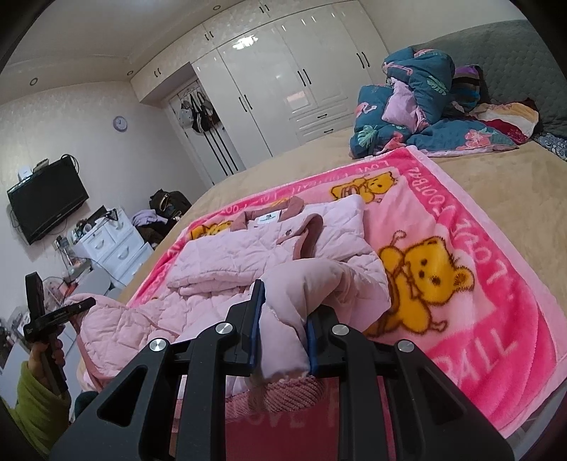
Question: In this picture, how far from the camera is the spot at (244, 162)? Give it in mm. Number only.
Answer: 2766

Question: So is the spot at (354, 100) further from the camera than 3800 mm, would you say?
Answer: no

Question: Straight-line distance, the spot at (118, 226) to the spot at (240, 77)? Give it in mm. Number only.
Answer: 2164

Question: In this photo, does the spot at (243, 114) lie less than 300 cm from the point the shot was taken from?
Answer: yes

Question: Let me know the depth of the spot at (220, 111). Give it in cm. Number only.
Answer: 240.7

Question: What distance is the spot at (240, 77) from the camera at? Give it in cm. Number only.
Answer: 215.6

